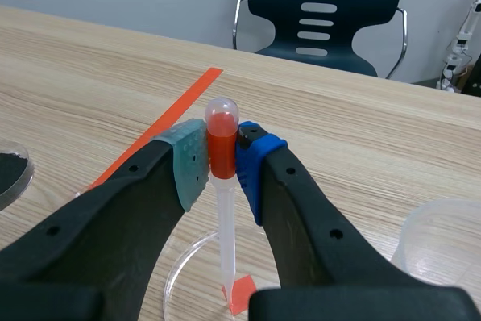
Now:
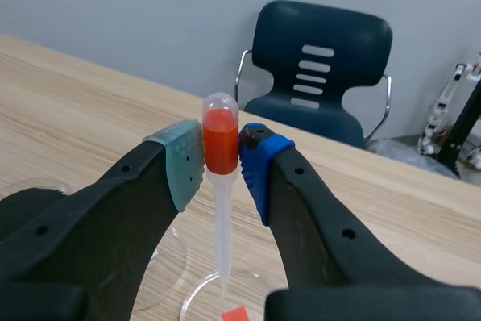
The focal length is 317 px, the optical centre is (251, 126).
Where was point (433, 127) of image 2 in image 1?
[453, 68]
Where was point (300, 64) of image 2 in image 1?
[303, 7]
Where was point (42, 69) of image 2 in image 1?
[3, 28]
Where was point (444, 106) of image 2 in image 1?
[464, 42]
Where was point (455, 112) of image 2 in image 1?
[477, 49]
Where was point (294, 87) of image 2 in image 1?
[298, 35]
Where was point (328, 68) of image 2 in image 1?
[334, 8]
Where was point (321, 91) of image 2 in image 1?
[328, 36]
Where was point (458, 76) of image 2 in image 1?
[479, 6]
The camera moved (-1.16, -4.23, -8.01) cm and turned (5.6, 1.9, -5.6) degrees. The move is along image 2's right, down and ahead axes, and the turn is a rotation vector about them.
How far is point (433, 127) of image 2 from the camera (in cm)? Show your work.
In image 1: (453, 68)
Lens distortion: small
With the camera's turn undone = (453, 68) rotated by (-5.6, -1.9, 5.6) degrees = (440, 119)
Disparity in y = 119 - 127 = -8 px, too small to triangulate
Estimated depth ≈ 160.7 cm
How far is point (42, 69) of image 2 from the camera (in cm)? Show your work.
In image 1: (3, 28)
Lens distortion: too large to triangulate
Estimated depth ≈ 59.4 cm
